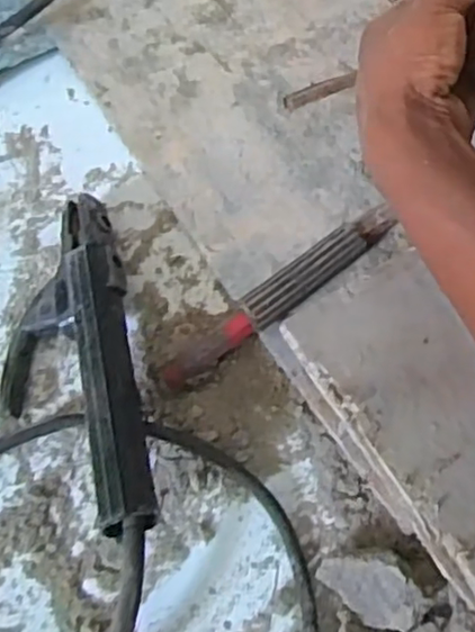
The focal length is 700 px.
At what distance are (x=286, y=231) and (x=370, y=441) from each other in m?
0.155

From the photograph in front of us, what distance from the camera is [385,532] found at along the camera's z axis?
369 mm

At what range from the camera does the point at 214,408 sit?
397 millimetres

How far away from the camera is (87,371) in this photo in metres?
0.374

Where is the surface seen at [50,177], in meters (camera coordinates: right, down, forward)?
(-0.124, -0.093, 0.471)

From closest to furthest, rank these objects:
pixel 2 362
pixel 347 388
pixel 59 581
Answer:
pixel 347 388 → pixel 59 581 → pixel 2 362

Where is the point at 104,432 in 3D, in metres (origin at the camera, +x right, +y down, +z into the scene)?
(-0.062, 0.053, 0.356)

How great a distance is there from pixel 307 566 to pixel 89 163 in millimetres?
282

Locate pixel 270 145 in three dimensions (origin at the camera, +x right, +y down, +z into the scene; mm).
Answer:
(22, -114, 458)

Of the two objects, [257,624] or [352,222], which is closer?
[257,624]

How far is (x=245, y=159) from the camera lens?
0.455m

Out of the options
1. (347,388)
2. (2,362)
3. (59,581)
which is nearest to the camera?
(347,388)

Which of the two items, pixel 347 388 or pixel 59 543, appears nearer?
pixel 347 388

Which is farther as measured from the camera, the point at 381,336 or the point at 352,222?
the point at 352,222

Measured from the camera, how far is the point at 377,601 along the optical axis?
0.355m

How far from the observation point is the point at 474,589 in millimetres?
312

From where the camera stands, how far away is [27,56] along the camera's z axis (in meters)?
0.495

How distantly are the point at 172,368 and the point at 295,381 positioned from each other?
68mm

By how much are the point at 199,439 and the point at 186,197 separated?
0.152 meters

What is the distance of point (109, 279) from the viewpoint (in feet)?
1.317

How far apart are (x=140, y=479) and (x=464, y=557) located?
15.0 cm

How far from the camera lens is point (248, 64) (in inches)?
18.87

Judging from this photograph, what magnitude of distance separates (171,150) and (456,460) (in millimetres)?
262
